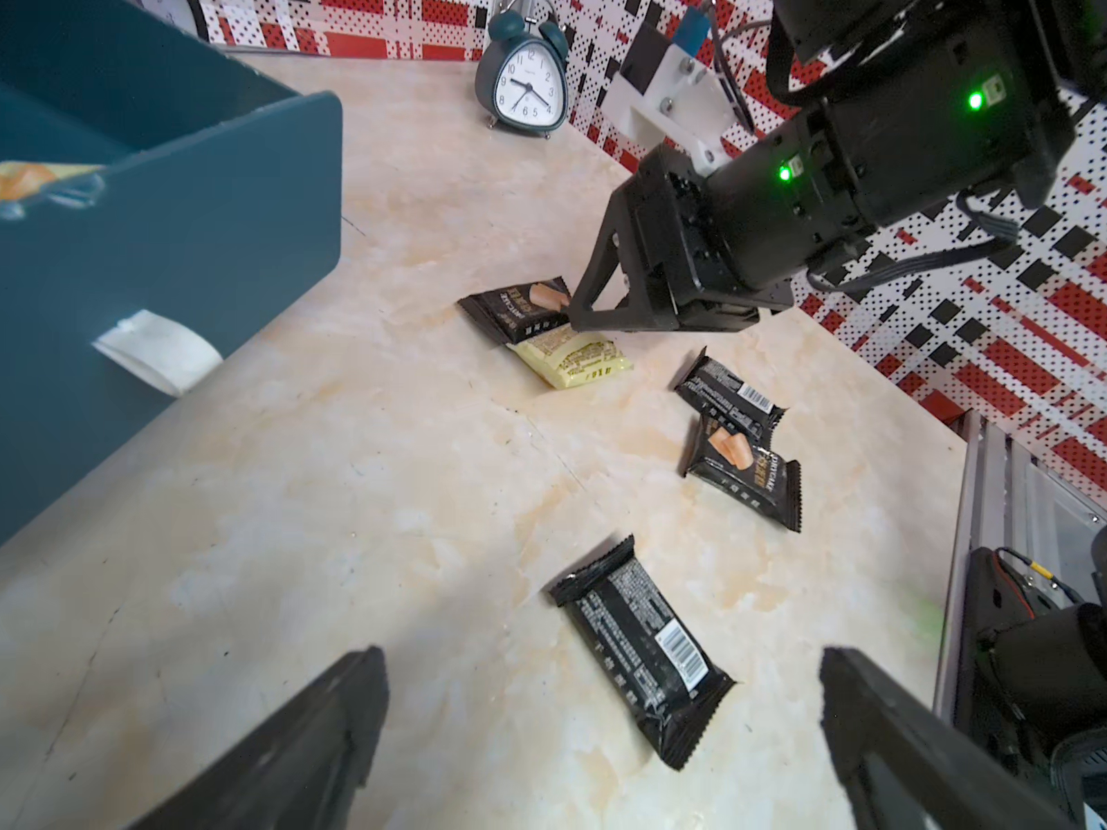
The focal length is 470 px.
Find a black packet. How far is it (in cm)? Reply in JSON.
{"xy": [668, 678], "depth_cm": 21.3}
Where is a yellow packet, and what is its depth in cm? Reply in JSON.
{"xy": [571, 358], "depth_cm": 29.1}
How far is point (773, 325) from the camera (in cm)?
46.5
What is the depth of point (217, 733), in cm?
16.1
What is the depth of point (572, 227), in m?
0.44
